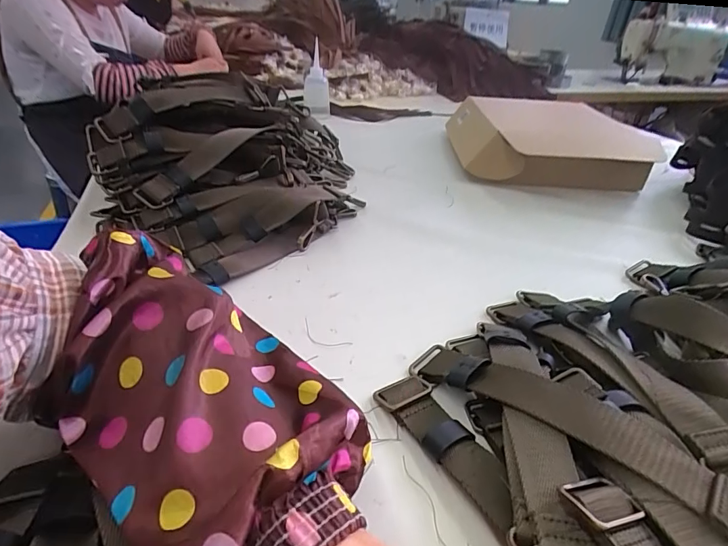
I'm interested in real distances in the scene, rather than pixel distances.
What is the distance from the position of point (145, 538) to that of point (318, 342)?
0.714ft

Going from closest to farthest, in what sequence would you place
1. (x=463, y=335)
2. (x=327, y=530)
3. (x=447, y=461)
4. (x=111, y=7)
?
1. (x=327, y=530)
2. (x=447, y=461)
3. (x=463, y=335)
4. (x=111, y=7)

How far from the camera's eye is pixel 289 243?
0.522 m

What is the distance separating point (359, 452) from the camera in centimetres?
24.9

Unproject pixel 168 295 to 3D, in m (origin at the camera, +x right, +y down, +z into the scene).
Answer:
(-0.122, 0.014, 0.270)

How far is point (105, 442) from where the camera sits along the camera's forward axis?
0.787 feet

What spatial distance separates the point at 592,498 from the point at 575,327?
0.624ft

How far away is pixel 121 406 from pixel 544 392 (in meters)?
0.271

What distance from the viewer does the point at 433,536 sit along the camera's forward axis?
26.1 cm

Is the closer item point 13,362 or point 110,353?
point 13,362

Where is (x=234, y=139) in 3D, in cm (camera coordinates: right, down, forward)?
(-16.6, -17.1, 55.4)

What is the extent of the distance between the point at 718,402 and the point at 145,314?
39.6 cm

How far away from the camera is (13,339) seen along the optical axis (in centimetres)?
22.6

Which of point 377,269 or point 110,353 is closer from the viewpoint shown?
point 110,353

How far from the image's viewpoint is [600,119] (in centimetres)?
79.9

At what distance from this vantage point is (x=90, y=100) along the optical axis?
112.1cm

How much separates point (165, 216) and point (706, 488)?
21.04 inches

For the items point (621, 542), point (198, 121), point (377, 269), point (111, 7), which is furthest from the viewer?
point (111, 7)

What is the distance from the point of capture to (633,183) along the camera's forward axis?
2.318ft

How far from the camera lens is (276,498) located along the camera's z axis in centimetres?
19.2

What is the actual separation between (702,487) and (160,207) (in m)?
0.541

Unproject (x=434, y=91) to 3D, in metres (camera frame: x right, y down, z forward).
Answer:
(0.218, -0.560, 1.325)

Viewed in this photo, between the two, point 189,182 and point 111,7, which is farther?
point 111,7
